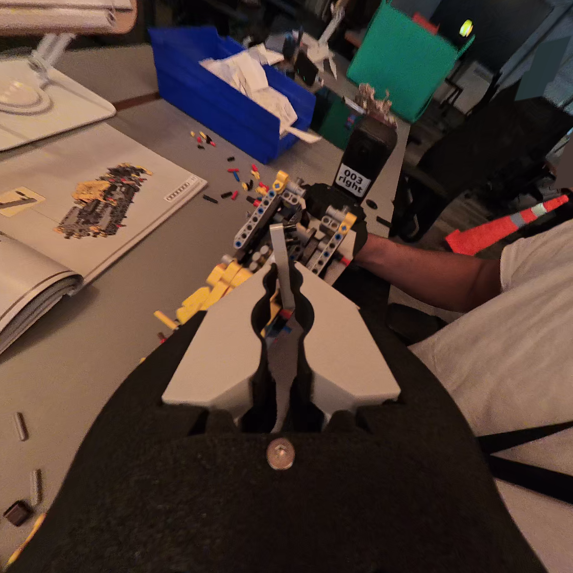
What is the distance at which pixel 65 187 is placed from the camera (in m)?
0.32

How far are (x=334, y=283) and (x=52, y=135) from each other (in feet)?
1.59

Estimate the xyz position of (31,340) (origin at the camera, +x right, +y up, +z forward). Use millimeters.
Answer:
(-245, -52, 231)

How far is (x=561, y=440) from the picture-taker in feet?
0.60

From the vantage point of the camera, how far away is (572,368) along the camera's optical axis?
0.20 meters

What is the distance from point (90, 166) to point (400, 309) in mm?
577

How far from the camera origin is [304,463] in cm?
4.9

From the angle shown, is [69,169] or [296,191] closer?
[296,191]

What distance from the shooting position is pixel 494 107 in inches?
41.71

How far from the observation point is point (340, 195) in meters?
0.30

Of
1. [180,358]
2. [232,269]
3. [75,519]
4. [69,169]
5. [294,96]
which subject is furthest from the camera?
[294,96]

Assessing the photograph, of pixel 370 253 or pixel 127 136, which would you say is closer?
pixel 370 253

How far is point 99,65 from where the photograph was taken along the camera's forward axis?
0.48m

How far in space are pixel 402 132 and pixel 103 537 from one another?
1.35m

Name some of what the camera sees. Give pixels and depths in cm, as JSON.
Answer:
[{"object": "grey beam", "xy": [281, 260], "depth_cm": 14.6}]

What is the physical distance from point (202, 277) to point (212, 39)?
1.969ft

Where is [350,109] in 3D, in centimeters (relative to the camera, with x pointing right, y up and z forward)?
(25.0, 69.4, 94.0)

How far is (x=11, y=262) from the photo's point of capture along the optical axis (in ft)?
0.74
